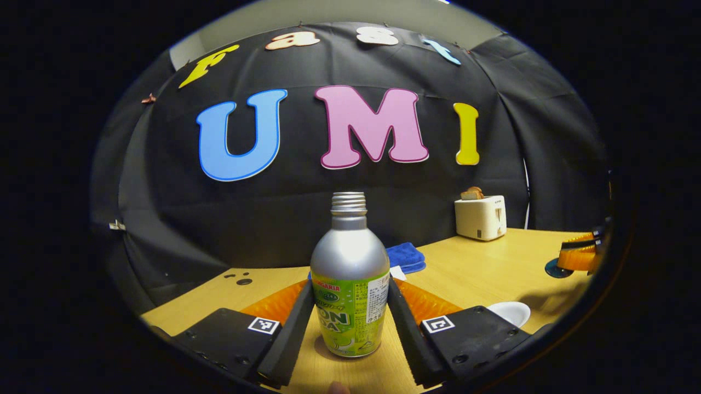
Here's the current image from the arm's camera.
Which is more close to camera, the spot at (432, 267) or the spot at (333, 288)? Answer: the spot at (333, 288)
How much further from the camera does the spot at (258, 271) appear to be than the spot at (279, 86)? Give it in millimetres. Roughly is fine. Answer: 81 millimetres
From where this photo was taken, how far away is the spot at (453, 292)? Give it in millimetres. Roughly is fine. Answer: 259 millimetres
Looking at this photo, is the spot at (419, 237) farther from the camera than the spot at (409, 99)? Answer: yes
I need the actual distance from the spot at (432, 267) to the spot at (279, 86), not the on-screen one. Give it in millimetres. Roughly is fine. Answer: 742 millimetres
